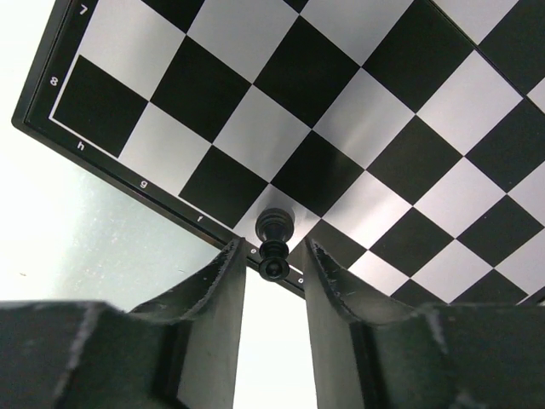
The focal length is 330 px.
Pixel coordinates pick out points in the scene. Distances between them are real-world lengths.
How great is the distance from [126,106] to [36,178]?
76 mm

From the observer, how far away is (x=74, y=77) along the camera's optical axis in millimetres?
137

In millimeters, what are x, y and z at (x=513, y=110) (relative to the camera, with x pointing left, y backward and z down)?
(-101, -140, -41)

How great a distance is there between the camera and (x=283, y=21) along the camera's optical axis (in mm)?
127

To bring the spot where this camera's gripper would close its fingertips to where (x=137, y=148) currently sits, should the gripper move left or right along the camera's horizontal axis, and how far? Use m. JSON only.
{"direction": "left", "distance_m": 0.062}

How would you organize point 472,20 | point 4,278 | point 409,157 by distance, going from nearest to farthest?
point 472,20, point 409,157, point 4,278

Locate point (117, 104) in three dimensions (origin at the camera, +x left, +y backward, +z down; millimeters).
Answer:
(68, -141, -44)

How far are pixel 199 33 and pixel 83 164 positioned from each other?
0.081m

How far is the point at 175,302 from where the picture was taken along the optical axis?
78 millimetres

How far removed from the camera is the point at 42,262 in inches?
7.82

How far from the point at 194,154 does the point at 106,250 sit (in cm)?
9.0

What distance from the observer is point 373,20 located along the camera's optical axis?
0.414 ft

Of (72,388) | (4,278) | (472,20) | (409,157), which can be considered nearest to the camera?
(72,388)

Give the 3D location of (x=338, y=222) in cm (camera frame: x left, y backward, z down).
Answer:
(-3.1, -16.6, 0.8)

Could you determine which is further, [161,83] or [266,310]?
[266,310]

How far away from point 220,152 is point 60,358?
0.126 meters

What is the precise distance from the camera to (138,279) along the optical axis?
0.664ft

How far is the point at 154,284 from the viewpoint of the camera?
204 millimetres

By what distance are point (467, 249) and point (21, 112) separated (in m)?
0.223

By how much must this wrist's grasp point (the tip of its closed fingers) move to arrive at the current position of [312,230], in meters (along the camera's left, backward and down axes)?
(-0.020, -0.019, -0.005)

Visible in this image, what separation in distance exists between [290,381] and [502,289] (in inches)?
6.07

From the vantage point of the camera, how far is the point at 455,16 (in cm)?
12.5

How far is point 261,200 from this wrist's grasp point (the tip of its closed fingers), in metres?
0.024

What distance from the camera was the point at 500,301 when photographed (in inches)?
7.42

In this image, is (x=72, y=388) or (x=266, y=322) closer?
(x=72, y=388)

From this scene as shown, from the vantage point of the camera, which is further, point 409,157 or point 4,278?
point 4,278

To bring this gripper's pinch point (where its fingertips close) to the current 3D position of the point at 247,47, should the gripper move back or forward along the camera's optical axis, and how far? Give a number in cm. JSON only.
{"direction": "back", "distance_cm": 1.8}
